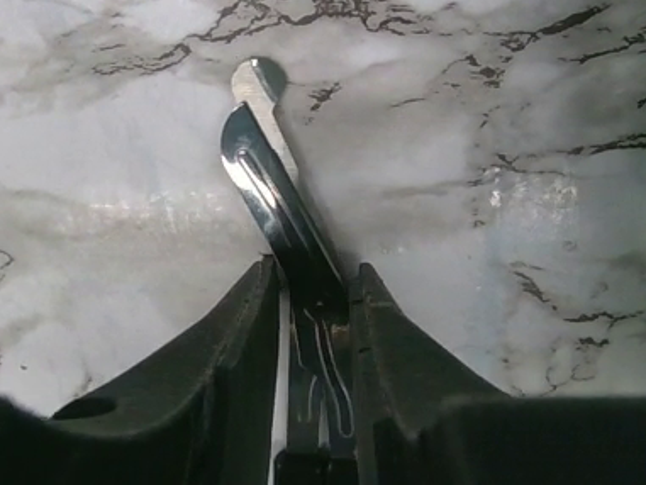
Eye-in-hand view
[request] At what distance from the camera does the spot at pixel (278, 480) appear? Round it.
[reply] 17 cm.
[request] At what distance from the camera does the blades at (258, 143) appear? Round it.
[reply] 14 cm.
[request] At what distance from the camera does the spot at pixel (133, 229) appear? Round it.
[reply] 15 cm.
